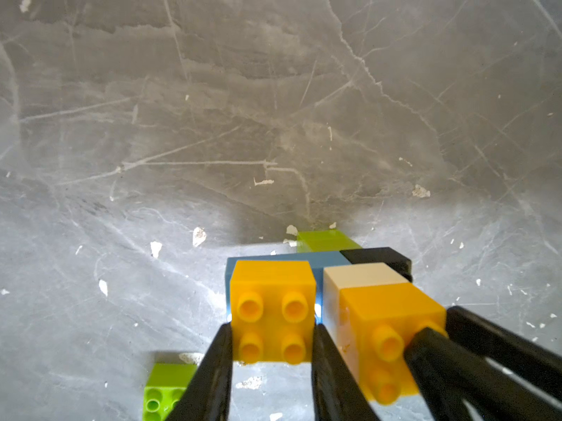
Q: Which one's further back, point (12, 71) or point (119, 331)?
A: point (119, 331)
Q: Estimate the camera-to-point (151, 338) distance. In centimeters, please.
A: 16.8 centimeters
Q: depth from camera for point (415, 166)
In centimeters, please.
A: 18.0 centimeters
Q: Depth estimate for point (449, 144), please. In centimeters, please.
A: 18.1 centimeters
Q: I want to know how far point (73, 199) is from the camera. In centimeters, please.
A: 14.2 centimeters
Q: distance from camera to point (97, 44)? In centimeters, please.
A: 13.0 centimeters
